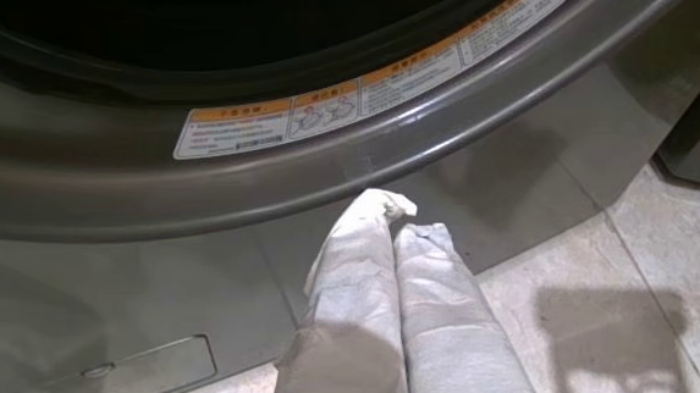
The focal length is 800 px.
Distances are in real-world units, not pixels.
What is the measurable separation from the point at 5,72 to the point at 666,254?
2.179 feet

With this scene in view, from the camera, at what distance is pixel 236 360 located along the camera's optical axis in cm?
65.9

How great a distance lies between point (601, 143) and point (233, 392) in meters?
0.38

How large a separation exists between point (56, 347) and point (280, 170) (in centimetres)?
19.0

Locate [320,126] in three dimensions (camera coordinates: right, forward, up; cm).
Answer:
(-1.8, 47.5, 4.0)

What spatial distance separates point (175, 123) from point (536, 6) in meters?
0.22

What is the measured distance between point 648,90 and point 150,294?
37.3 centimetres

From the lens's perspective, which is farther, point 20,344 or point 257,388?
point 257,388

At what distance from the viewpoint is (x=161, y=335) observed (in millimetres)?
553

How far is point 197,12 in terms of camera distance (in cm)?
43.4

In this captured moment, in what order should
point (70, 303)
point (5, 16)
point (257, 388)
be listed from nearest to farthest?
point (5, 16) < point (70, 303) < point (257, 388)

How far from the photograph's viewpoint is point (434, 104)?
492mm

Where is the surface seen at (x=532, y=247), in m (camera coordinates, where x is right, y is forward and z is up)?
(0.179, 0.795, -0.051)

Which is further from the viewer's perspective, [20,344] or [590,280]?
[590,280]

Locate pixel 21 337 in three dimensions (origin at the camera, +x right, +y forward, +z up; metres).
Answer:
(-0.202, 0.474, -0.086)

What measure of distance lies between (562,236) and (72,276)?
1.703 ft

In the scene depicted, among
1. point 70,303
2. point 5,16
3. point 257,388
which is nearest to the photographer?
point 5,16

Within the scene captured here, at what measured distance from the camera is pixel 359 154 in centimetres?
48.6

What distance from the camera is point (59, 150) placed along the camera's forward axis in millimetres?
394

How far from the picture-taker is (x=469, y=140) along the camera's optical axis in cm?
50.3

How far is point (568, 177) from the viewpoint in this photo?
0.66m

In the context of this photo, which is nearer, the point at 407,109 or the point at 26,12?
the point at 26,12

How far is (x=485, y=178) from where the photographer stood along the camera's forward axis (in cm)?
57.5
